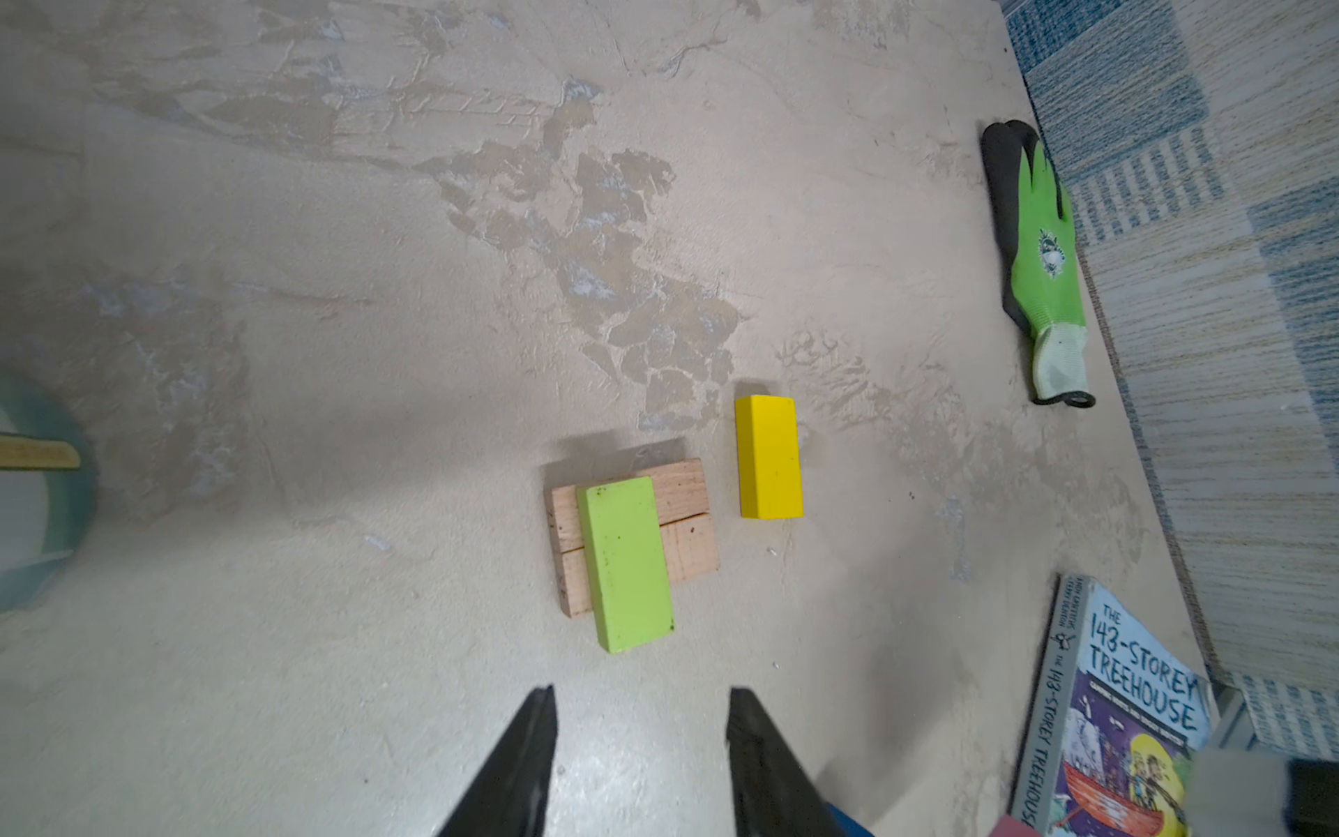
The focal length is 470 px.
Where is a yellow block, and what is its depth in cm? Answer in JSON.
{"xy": [764, 413], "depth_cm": 24.9}
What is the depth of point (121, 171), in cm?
16.4
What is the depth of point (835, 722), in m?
0.255
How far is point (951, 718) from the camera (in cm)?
29.2
